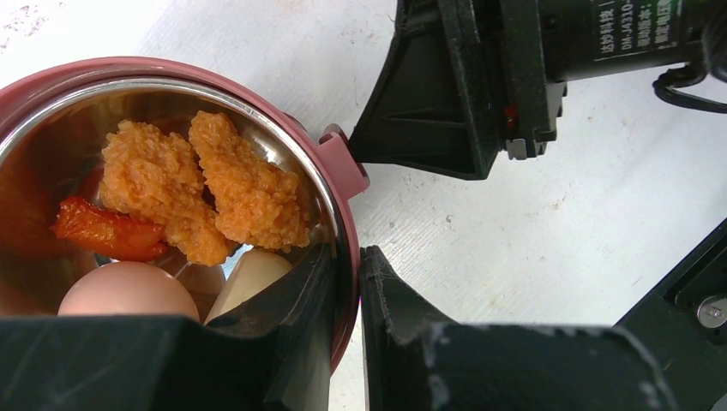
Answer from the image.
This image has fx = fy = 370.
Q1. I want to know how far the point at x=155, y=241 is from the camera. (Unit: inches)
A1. 5.5 inches or so.

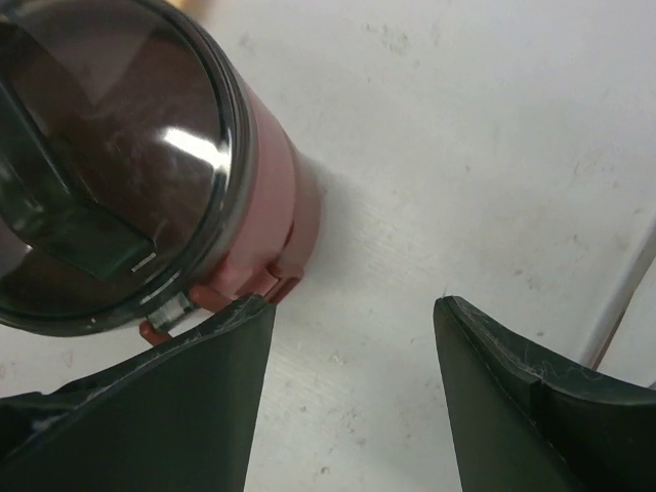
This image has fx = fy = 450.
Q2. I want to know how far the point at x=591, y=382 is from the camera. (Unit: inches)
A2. 2.8 inches or so.

